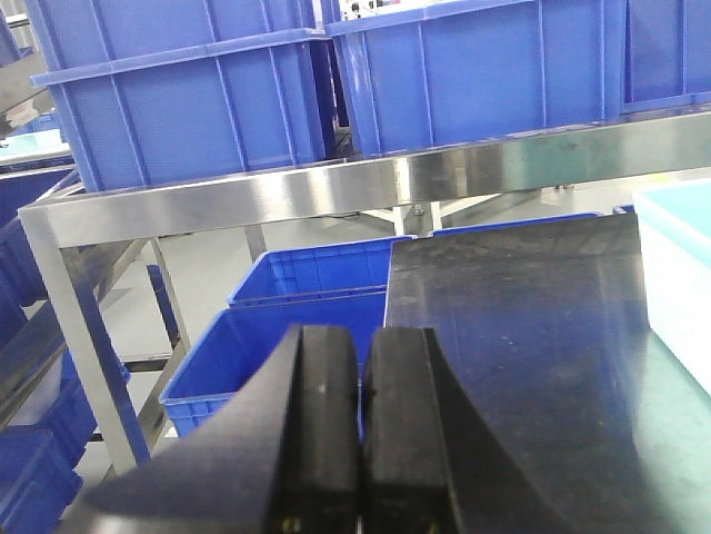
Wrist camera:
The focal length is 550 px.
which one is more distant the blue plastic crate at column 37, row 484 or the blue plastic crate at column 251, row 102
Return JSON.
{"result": "blue plastic crate at column 37, row 484"}
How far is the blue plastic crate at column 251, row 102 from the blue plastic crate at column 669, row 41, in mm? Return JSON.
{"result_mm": 543}
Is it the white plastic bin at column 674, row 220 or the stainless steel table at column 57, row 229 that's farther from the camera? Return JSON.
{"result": "stainless steel table"}
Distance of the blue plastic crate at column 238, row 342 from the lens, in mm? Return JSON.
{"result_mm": 1160}
